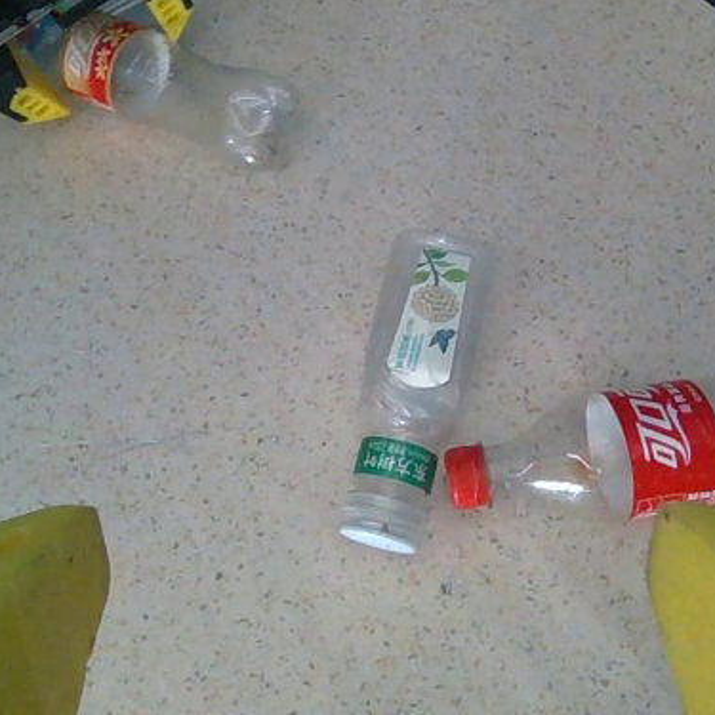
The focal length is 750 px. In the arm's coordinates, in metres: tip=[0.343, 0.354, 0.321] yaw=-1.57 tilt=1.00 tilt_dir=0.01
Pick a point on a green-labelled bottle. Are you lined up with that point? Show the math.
Green-labelled bottle: pixel (420, 353)
Where the gripper would land if lowered vertically: (387, 664)
Offset right in the picture ~ 0.019 m
Offset up in the picture ~ 0.135 m
Picture right, in the arm's axes = (cos(yaw), sin(yaw)) = (cos(-1.57), sin(-1.57)) = (0.001, -1.000)
Picture up, in the arm's axes = (-sin(yaw), cos(yaw)) = (1.000, 0.001)
Move = offset right * picture right + offset up * picture up = 0.019 * (0.001, -1.000) + 0.135 * (1.000, 0.001) = (0.135, -0.019) m
Goal = tip + move = (0.343, 0.354) + (0.135, -0.019) = (0.478, 0.335) m
Distance to move = sqrt(0.135**2 + (-0.019)**2) = 0.136 m
Lined up (within 0.02 m)? 0.136 >= 0.02, so no
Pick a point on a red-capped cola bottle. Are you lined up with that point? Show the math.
Red-capped cola bottle: pixel (706, 449)
Where the gripper would land if lowered vertically: (387, 664)
Offset right in the picture ~ 0.148 m
Offset up in the picture ~ 0.083 m
Picture right, in the arm's axes = (cos(yaw), sin(yaw)) = (cos(-1.57), sin(-1.57)) = (0.001, -1.000)
Picture up, in the arm's axes = (-sin(yaw), cos(yaw)) = (1.000, 0.001)
Move = offset right * picture right + offset up * picture up = 0.148 * (0.001, -1.000) + 0.083 * (1.000, 0.001) = (0.083, -0.148) m
Goal = tip + move = (0.343, 0.354) + (0.083, -0.148) = (0.426, 0.206) m
Distance to move = sqrt(0.083**2 + (-0.148)**2) = 0.170 m
Lined up (within 0.02 m)? 0.170 >= 0.02, so no
